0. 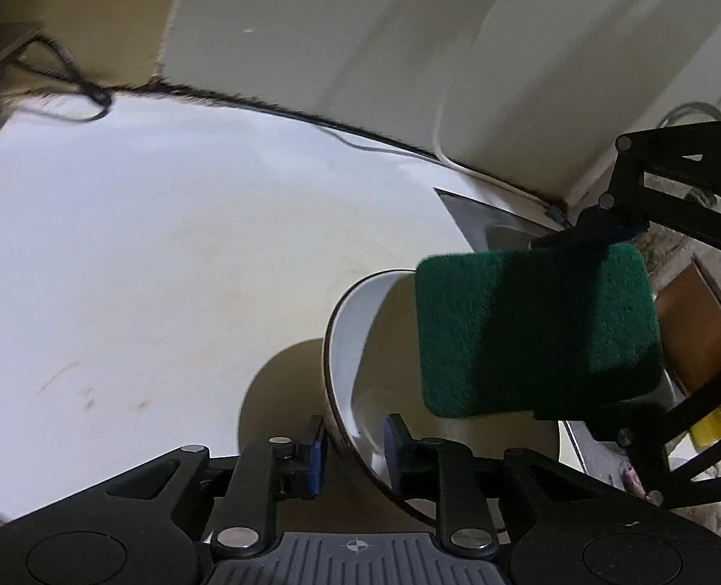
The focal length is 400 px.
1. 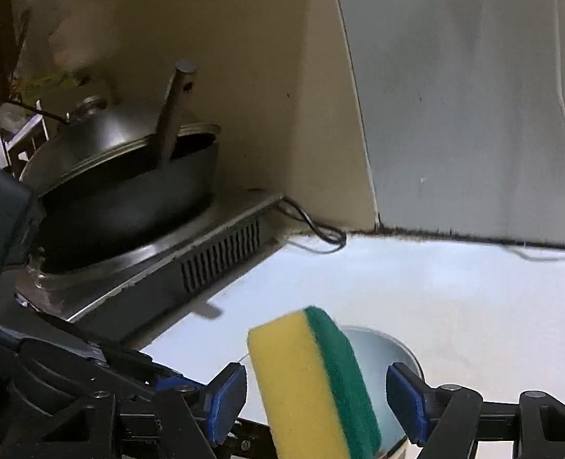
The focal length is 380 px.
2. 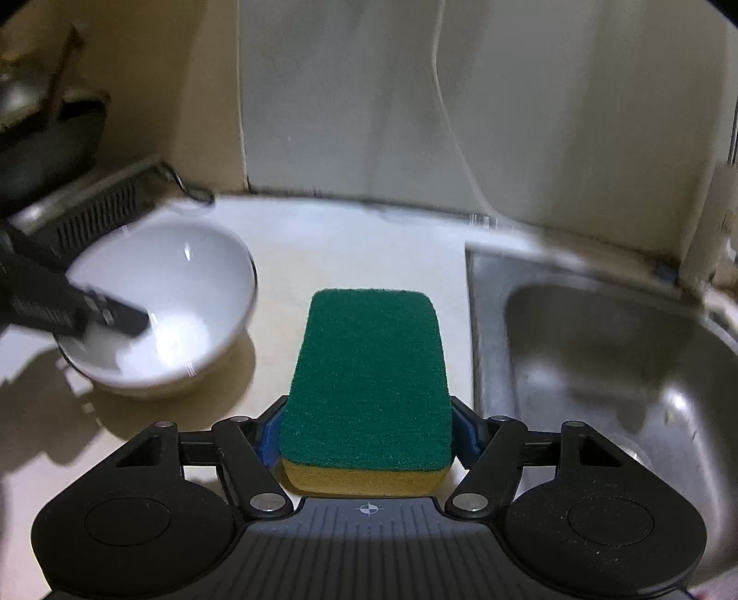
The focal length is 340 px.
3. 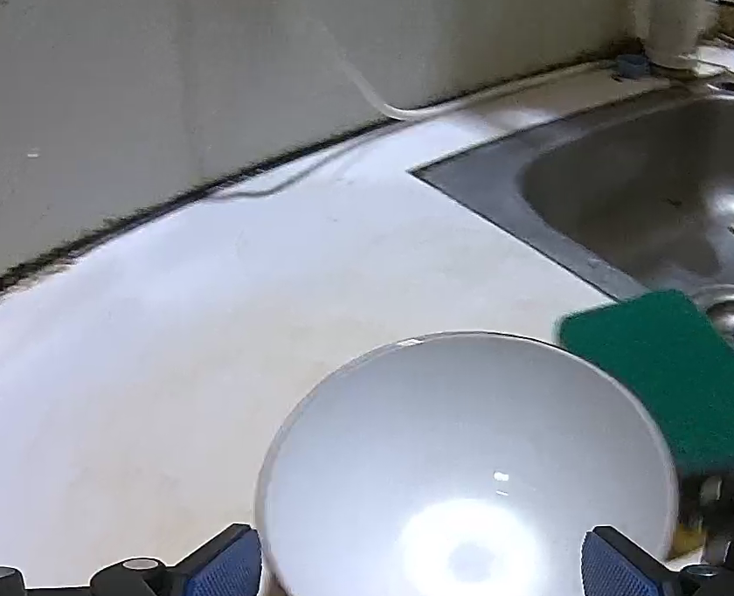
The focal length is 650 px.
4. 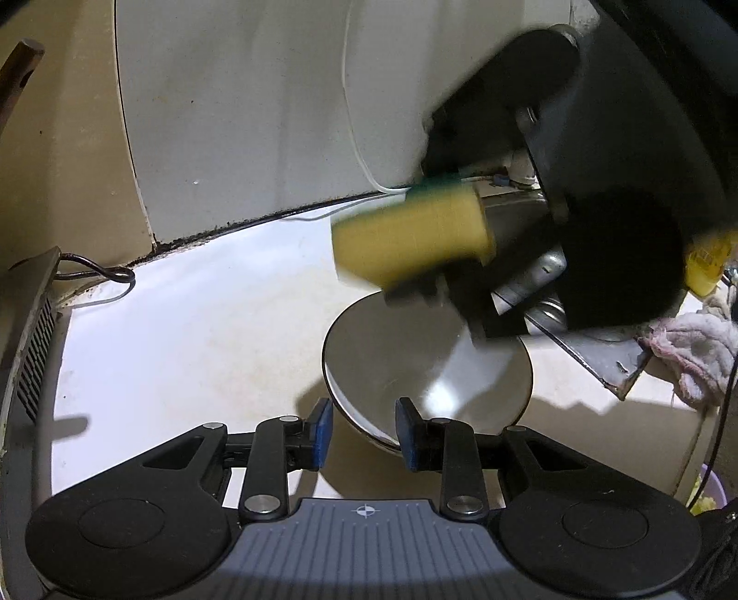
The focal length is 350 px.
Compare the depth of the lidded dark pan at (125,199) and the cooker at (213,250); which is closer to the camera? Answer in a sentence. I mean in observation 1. Weighing the lidded dark pan at (125,199) against the cooker at (213,250) for camera distance, the nearer is the lidded dark pan.
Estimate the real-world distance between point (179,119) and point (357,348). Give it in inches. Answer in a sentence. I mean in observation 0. Point (179,119) and point (357,348) sit about 10.6 inches from each other.
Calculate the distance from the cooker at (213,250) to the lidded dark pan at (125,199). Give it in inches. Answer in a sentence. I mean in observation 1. Measured point to point, the cooker at (213,250) and the lidded dark pan at (125,199) are 5.3 inches apart.
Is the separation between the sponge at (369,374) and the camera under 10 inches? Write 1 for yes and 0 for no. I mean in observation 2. 1
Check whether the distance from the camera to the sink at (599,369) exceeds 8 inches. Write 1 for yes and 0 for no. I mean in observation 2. 1
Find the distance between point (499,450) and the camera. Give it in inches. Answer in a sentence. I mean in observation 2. The depth of point (499,450) is 2.9 inches.
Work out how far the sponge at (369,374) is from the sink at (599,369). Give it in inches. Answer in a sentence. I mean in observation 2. A string stretched from the sponge at (369,374) to the sink at (599,369) would measure 14.4 inches.
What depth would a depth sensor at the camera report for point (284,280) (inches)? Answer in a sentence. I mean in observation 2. The distance between the lens and point (284,280) is 10.8 inches.
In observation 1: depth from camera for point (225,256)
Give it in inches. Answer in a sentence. Point (225,256) is at a depth of 18.9 inches.
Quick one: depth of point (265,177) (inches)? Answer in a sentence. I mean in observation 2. The depth of point (265,177) is 16.6 inches.
